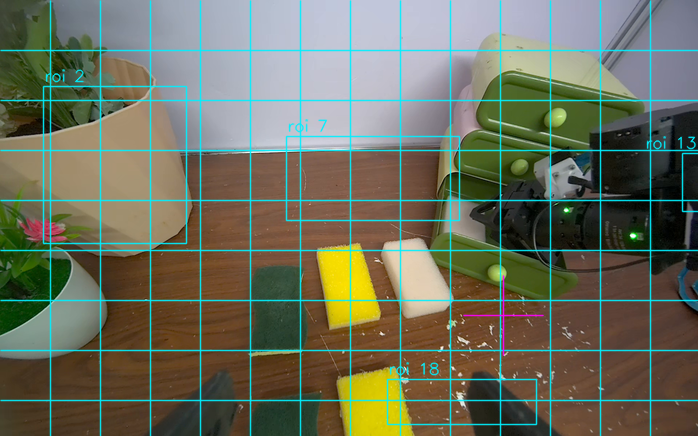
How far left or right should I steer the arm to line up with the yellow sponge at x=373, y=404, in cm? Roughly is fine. right by 3
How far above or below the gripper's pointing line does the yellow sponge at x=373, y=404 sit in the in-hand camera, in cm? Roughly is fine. down by 18
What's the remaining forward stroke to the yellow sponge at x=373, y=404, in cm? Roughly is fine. 9
